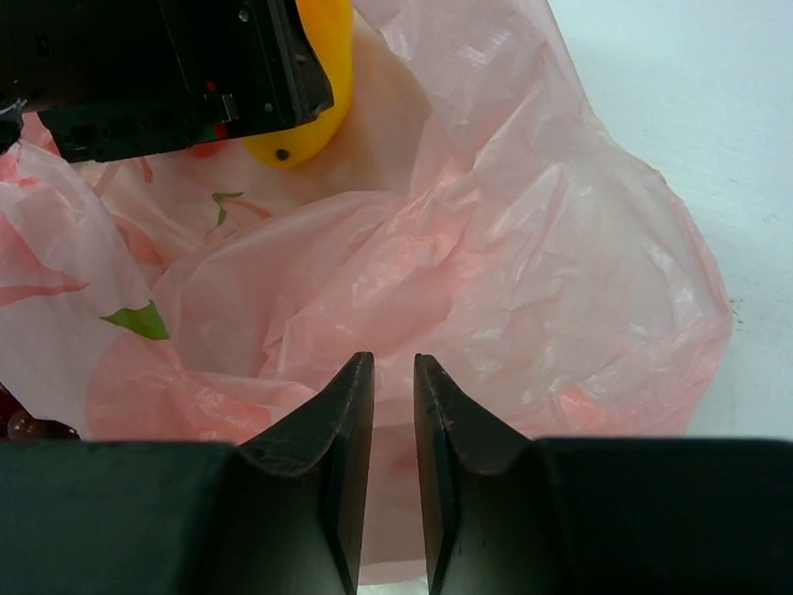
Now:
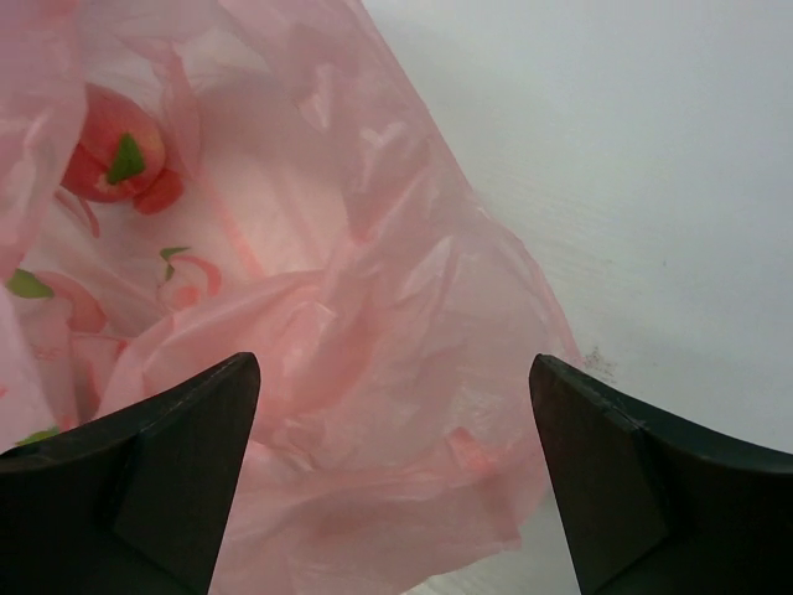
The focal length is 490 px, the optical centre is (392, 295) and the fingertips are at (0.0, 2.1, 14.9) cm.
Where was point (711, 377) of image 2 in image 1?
out of view
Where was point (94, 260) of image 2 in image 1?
[146, 203]
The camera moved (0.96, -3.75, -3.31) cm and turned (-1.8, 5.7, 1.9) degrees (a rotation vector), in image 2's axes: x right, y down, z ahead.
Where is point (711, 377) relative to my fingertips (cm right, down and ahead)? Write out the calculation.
In image 1: out of view, so can't triangulate
Estimated depth ≈ 22.7 cm
Right of the camera ≈ 15.0 cm
Down from the camera ≈ 3.9 cm
From the fingertips = (right, down, depth) − fingertips = (15.0, 3.9, 22.7) − (0.0, 2.1, 14.9) = (15.0, 1.8, 7.8) cm
Between the fingers? no
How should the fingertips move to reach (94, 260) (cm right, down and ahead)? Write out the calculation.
In image 1: (146, 203)
Lens distortion: small
With the camera's turn undone = (146, 203) rotated by (1.8, -5.7, -1.9) degrees = (76, 191)
Parallax in y = 191 − 260 = -69 px
Pixels from centre = 191 − 295 = -104 px
Depth = (focal length × move down − pixels from centre × move ahead) ÷ parallax = (490 × (-3.75) − (-104) × (-3.31)) ÷ (-69) = (-1837.5 − 344.24) ÷ (-69) = -2181.74 ÷ (-69) = 31.6 cm
Right of the camera ≈ -19.4 cm
Down from the camera ≈ -2.3 cm
From the fingertips = (right, down, depth) − fingertips = (-19.4, -2.3, 31.6) − (0.0, 2.1, 14.9) = (-19.4, -4.4, 16.7) cm
Between the fingers? no
